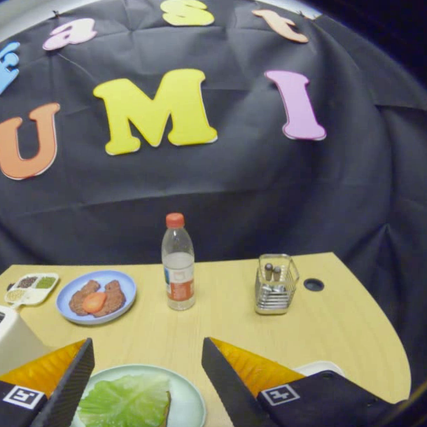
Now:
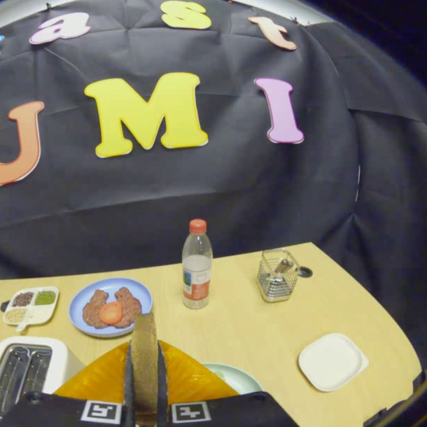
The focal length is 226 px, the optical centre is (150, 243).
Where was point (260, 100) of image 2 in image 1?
[273, 94]
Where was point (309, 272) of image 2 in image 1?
[320, 286]
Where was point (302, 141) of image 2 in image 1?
[324, 137]
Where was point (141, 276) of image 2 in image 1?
[136, 272]
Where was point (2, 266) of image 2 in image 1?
[21, 252]
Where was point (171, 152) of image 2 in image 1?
[179, 149]
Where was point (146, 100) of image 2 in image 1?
[151, 98]
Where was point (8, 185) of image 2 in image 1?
[29, 179]
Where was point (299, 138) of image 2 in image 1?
[320, 134]
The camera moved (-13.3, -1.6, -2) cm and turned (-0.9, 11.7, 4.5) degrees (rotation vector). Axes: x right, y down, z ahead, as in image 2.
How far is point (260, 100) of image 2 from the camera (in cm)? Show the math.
Match in image 1: (273, 94)
Lens distortion: too large to triangulate
Depth ≈ 54.8 cm
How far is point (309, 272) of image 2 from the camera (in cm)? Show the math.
Match in image 1: (320, 286)
Lens distortion: too large to triangulate
Depth ≈ 54.4 cm
